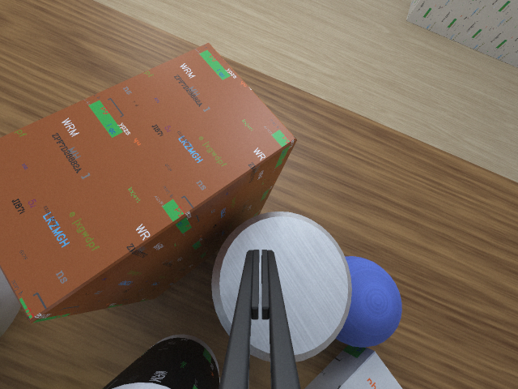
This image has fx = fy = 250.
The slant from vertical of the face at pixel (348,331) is 37°.
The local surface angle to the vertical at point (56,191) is 90°.
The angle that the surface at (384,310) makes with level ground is 13°.
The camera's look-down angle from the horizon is 69°.
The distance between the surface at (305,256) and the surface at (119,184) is 0.09 m.
